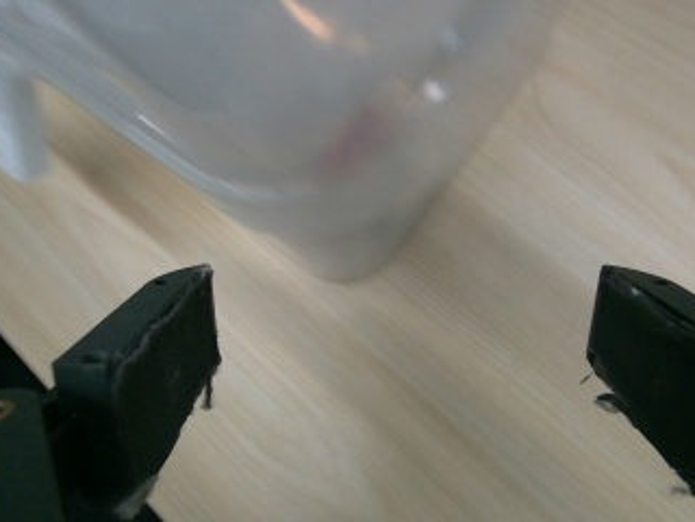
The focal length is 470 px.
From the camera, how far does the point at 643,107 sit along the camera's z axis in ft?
0.706

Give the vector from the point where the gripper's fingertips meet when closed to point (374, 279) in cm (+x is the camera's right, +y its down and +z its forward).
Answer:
(0.0, 0.2, 9.9)

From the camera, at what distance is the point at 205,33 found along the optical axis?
0.846ft

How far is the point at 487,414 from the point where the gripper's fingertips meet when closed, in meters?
0.107

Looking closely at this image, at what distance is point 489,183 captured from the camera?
0.707 feet

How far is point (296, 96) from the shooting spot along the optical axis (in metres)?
0.240

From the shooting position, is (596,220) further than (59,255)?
No

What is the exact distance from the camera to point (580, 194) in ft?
0.685

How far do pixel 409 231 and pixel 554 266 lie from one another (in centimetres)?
6.5

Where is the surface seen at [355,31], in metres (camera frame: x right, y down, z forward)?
(0.004, -0.120, 0.246)

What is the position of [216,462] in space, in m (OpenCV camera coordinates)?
(-0.055, 0.085, 0.200)

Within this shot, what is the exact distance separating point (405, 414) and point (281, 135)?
14.4 cm

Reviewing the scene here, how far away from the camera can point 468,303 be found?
203 mm

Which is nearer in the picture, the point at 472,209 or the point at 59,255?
the point at 472,209

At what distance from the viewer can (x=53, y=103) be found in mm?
260

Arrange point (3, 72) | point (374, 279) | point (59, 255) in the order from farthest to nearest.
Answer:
point (59, 255) > point (374, 279) > point (3, 72)

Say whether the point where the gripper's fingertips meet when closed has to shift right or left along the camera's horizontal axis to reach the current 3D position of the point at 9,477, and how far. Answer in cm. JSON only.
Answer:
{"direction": "left", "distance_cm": 4.9}

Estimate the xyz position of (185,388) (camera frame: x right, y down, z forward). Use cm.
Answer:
(-2.9, 2.3, 8.6)

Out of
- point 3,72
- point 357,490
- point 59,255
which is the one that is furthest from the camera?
point 59,255

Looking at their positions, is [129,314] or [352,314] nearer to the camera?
[129,314]

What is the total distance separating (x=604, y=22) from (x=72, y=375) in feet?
0.878

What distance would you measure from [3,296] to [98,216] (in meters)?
0.060

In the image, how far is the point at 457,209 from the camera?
0.704 ft

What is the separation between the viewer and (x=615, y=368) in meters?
0.088

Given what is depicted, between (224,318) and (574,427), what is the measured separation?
0.154m

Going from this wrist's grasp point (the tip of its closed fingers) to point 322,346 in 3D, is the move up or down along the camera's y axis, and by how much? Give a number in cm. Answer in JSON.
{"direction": "down", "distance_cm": 3.1}

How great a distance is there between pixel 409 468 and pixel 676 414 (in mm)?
134
